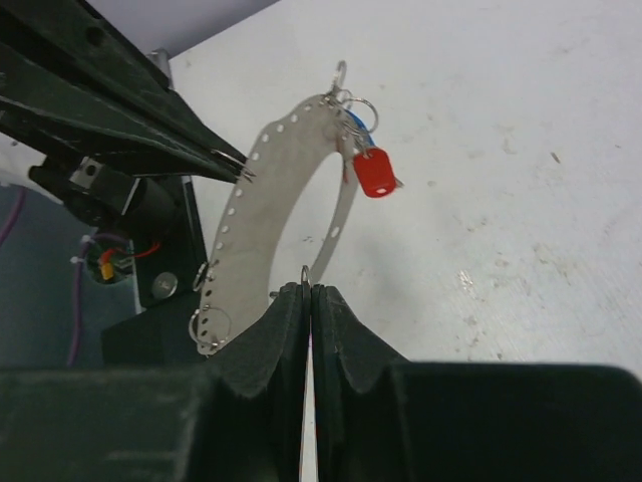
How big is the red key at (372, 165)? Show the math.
Real span: about 3.0 cm
Endpoints: (367, 149), (382, 196)
Span in the image = sqrt((382 - 367)^2 + (196 - 149)^2) = 49 px
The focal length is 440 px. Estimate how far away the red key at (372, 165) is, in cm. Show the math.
Depth = focal length * real span / span in the image = 440 * 3.0 / 49 = 26.9 cm
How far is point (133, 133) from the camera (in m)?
0.187
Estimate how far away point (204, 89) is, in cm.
57.3
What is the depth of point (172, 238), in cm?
47.6
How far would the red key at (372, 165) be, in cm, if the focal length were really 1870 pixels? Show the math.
Depth = focal length * real span / span in the image = 1870 * 3.0 / 49 = 114.5 cm
